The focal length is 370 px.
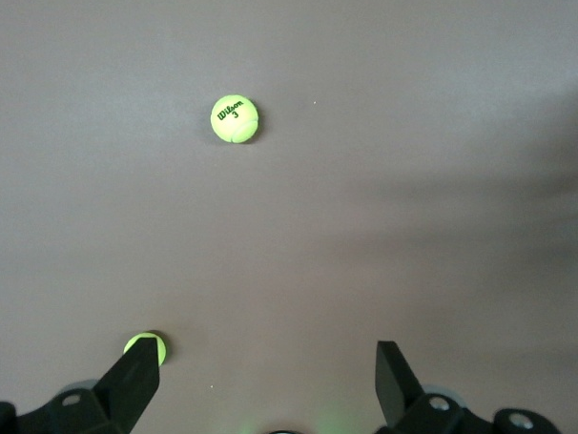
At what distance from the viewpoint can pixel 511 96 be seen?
56.6cm

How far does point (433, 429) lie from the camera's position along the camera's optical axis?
94mm

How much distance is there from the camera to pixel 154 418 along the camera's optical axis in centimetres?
69.2

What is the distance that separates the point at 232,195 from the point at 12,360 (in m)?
0.514

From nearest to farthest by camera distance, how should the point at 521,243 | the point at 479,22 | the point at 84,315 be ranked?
the point at 479,22, the point at 521,243, the point at 84,315

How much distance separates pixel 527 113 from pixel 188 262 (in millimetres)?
595

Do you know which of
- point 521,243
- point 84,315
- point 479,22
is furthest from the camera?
point 84,315

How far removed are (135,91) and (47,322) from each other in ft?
1.438

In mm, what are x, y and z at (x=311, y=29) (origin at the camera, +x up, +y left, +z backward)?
(280, -33, -552)

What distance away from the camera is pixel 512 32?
54.8 centimetres

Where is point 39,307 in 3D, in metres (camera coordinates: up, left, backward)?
(-0.160, 0.442, -0.649)

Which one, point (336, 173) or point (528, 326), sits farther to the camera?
point (528, 326)

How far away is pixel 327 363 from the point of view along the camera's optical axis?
66.0 centimetres

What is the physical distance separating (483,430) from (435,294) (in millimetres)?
570

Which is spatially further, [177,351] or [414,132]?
[177,351]

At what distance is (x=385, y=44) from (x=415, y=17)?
2.21 inches

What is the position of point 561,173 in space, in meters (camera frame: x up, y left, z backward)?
(0.070, -0.437, -0.586)

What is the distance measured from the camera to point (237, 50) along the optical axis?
559 millimetres

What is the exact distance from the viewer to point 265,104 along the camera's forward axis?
574 millimetres

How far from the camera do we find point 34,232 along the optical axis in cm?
62.1

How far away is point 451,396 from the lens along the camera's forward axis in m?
0.666

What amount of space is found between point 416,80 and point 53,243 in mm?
649

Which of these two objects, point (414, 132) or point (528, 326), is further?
point (528, 326)
